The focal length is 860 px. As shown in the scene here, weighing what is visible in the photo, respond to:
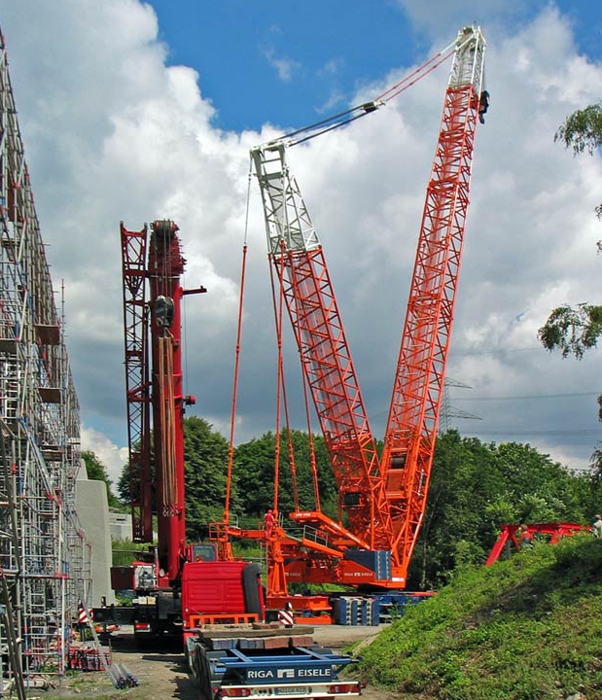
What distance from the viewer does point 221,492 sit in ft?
252

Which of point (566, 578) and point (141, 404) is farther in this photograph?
point (141, 404)

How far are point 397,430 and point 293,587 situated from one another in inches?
387

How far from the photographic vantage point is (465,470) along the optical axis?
2105 inches

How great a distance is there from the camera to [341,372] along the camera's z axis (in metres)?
40.1

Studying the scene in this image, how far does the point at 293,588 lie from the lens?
144 feet

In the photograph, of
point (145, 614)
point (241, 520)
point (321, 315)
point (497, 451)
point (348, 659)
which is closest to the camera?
point (348, 659)

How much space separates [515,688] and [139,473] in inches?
730

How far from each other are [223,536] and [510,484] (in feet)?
102

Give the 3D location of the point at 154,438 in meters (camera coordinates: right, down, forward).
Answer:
(-4.45, 2.70, 26.14)

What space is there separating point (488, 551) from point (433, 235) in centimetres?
1868

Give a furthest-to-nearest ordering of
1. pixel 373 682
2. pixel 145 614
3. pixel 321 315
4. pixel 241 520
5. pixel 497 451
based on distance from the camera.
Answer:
pixel 241 520, pixel 497 451, pixel 321 315, pixel 145 614, pixel 373 682

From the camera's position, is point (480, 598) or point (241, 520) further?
point (241, 520)

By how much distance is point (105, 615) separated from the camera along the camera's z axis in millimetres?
28889

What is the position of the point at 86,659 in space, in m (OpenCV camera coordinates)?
(-4.65, 6.70, 18.71)

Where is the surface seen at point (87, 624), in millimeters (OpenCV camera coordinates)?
(-5723, 7350, 23119)

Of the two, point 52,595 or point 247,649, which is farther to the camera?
point 52,595

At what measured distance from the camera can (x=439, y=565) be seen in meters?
50.3

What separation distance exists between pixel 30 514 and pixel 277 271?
22696mm

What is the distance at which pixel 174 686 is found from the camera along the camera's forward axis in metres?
15.7

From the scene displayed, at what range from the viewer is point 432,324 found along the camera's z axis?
41570 millimetres

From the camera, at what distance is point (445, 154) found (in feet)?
139

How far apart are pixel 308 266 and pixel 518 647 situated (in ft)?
92.1
